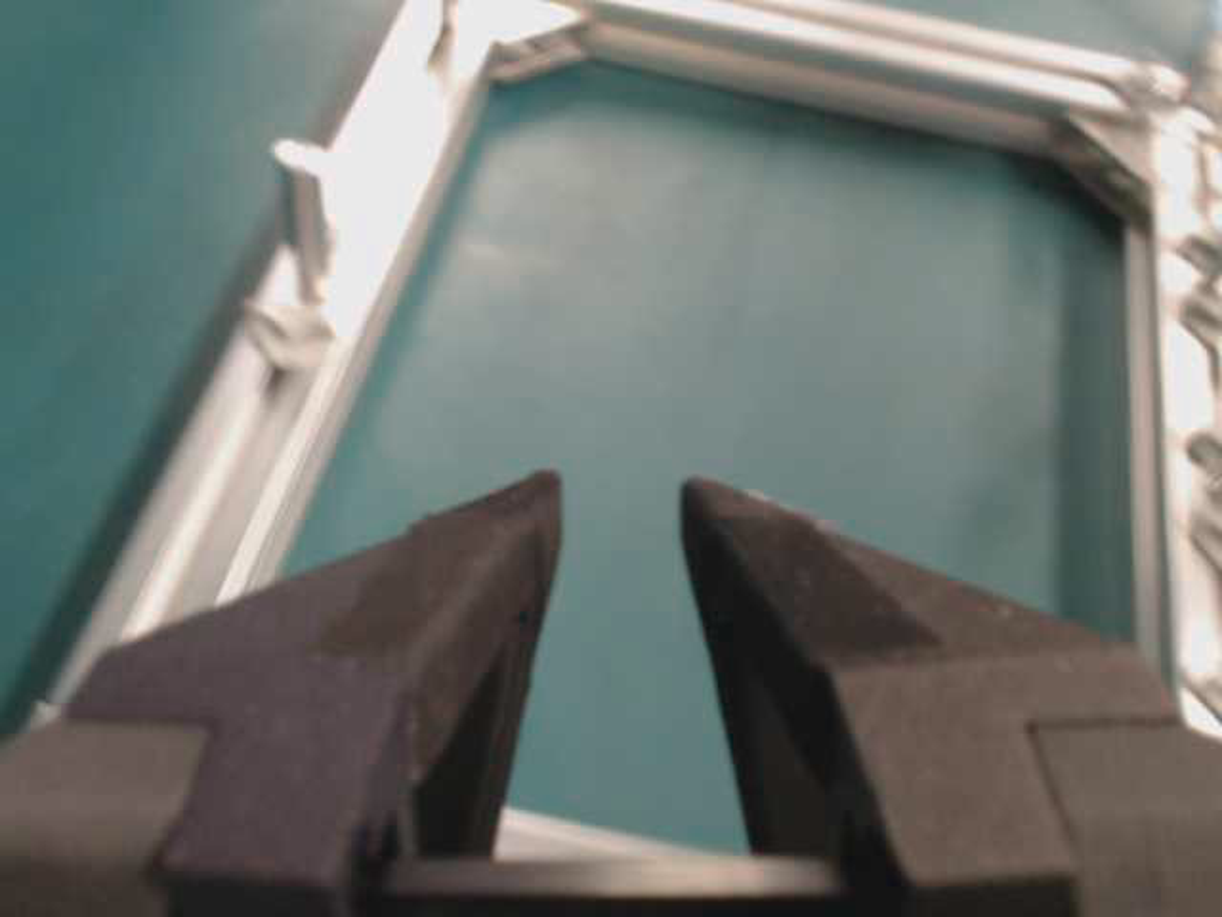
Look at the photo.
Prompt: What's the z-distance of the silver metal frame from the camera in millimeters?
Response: about 322 mm

